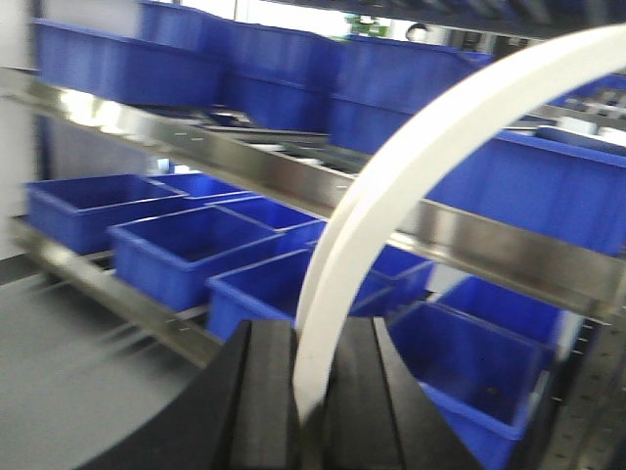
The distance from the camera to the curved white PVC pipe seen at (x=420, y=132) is 9 centimeters.
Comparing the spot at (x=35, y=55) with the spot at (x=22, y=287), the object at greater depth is the spot at (x=22, y=287).
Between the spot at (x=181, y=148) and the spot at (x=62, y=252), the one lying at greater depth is the spot at (x=62, y=252).
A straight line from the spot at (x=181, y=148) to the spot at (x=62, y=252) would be 71 centimeters long.
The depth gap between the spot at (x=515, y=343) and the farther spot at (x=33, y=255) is 49 centimeters.
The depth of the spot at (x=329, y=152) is 131 centimeters.
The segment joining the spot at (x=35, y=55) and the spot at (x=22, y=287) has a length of 99 centimeters.
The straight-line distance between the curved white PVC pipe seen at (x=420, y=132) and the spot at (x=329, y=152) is 122 centimeters.
